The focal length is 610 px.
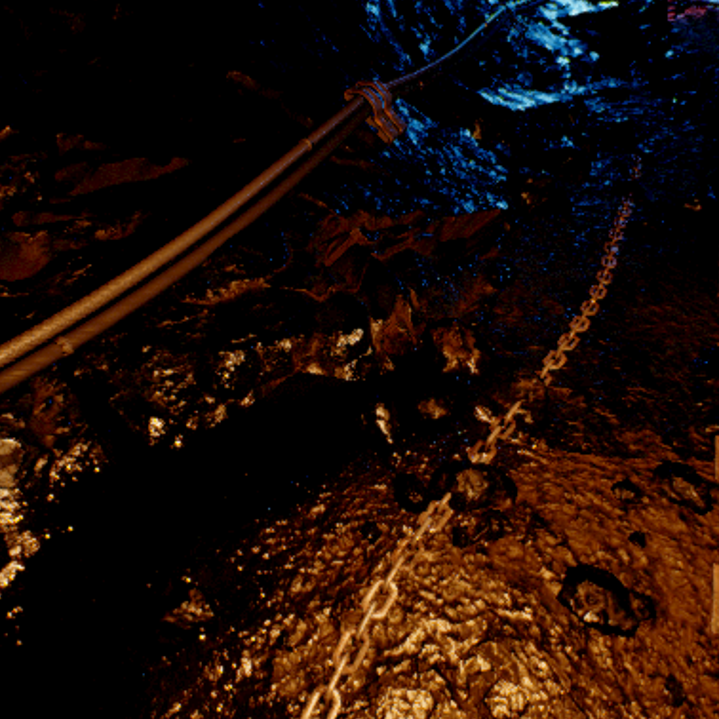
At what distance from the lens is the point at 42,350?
6.67 ft

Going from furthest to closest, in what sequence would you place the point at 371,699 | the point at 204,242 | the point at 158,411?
the point at 204,242 → the point at 158,411 → the point at 371,699

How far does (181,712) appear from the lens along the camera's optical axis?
151 cm

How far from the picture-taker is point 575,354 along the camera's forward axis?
2676 millimetres

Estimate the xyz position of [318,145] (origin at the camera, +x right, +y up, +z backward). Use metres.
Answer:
(-0.23, 1.23, -3.48)

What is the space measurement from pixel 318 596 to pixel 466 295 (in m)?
1.65

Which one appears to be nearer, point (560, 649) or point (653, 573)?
point (560, 649)

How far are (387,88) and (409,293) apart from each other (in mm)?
1729

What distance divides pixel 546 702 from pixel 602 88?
220 inches

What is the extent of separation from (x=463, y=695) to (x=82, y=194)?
2.60 metres

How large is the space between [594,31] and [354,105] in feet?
15.3

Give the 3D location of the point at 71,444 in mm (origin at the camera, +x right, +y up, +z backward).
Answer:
(-950, -279, -2038)

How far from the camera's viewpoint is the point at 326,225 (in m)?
3.04

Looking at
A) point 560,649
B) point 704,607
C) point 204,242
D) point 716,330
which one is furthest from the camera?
point 716,330

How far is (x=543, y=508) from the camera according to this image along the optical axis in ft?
6.67

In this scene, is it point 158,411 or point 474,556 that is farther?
point 158,411

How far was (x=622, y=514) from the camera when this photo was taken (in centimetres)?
205

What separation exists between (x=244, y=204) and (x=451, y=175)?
4.89 feet

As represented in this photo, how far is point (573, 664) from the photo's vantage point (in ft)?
5.45

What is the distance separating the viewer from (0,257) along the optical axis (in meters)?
2.39

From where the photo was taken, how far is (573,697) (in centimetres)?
160

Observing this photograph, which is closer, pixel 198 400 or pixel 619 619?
pixel 619 619

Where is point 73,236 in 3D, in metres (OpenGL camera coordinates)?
(-1.19, 0.51, -2.56)
